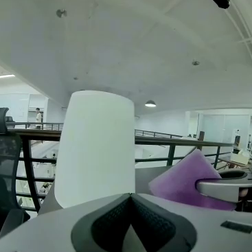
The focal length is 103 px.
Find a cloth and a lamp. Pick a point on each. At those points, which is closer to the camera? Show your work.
Cloth: at (184, 179), depth ≈ 17.5 cm
Lamp: at (97, 147), depth ≈ 13.1 cm
Comparison: 13.1 < 17.5
Closer to the camera: lamp
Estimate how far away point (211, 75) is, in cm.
263.8
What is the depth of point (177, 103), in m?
4.506
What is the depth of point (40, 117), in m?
3.941
